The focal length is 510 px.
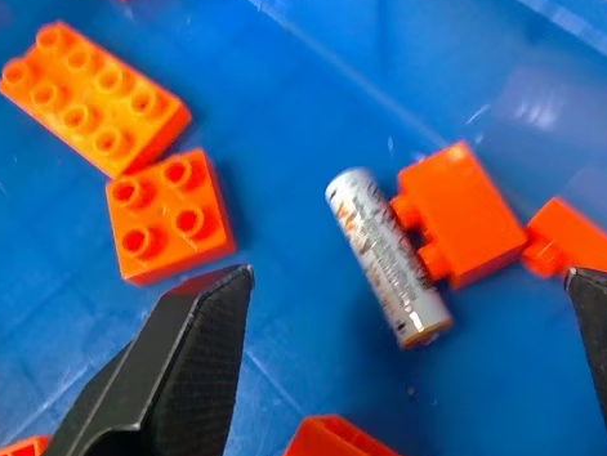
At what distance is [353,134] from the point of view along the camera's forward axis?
0.482 feet

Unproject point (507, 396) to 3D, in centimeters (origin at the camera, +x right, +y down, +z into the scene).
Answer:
(4.6, 3.8, 11.2)

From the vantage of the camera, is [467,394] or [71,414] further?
[467,394]

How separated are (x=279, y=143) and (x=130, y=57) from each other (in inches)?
2.55

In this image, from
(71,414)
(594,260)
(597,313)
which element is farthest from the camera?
(594,260)

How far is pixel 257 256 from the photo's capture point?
138 mm

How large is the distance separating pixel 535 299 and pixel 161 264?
9.4cm

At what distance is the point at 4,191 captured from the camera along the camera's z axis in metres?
0.162

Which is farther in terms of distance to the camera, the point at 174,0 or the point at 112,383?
the point at 174,0

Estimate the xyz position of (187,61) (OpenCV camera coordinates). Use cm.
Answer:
(-3.8, -5.4, 16.9)

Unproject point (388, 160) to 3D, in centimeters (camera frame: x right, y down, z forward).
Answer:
(2.4, -1.9, 14.2)

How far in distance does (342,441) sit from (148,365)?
0.046 m

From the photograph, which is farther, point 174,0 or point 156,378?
point 174,0

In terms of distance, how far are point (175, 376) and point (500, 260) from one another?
0.084 meters

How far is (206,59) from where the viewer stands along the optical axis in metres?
0.168

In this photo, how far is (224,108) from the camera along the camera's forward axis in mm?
159

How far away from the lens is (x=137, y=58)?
0.174 meters

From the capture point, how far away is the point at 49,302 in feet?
0.475

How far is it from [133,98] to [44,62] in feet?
0.132

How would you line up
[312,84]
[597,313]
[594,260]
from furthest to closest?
[312,84]
[594,260]
[597,313]

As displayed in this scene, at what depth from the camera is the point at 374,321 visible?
0.411 ft

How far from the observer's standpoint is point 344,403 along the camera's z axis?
11.8cm

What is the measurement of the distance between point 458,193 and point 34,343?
120 millimetres
